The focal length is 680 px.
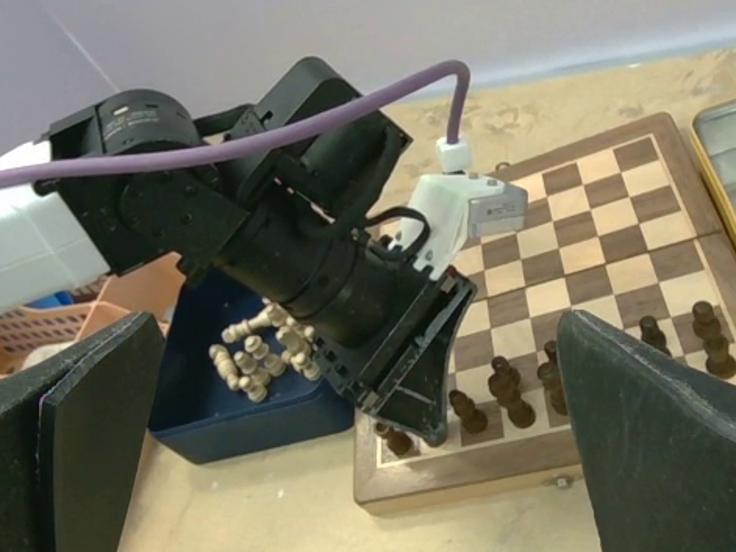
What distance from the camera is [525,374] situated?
0.48 meters

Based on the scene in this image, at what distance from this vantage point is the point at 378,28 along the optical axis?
76.8 centimetres

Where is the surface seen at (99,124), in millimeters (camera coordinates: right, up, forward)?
(-122, 69, 304)

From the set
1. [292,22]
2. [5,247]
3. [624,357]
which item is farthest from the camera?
[292,22]

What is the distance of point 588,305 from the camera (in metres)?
0.49

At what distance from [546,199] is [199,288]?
356mm

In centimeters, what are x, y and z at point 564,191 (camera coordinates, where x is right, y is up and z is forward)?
(16.3, 7.0, 56.3)

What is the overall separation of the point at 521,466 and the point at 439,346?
0.10 m

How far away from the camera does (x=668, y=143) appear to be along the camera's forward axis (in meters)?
0.54

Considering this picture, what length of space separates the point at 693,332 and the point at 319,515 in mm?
296

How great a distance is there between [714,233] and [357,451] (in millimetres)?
298

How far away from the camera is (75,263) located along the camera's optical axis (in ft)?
1.00

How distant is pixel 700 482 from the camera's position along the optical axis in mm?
87

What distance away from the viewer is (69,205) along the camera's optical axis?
29.1cm

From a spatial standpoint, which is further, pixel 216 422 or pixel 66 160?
pixel 216 422

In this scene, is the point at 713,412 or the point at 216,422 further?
the point at 216,422

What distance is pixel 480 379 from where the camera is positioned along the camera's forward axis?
49.2 cm

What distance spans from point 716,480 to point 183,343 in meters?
0.62

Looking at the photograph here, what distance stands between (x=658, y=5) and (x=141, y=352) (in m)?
0.66

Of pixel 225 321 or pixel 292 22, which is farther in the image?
pixel 292 22

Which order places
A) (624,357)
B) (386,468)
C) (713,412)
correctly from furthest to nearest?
(386,468), (624,357), (713,412)

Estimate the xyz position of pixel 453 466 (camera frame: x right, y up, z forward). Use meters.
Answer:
(0.058, -0.129, 0.463)

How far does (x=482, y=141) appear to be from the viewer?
2.269ft
